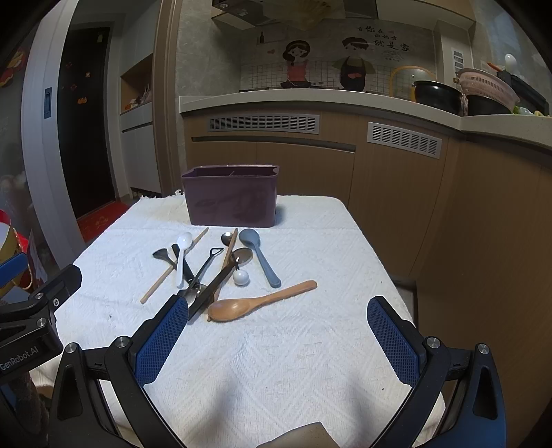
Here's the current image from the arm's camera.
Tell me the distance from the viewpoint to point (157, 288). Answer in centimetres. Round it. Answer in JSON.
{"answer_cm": 26}
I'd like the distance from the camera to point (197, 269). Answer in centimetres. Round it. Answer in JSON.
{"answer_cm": 31}
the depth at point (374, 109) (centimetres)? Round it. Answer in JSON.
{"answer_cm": 62}
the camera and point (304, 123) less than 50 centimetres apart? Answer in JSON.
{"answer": false}
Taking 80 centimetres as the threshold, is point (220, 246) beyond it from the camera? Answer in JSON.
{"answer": false}
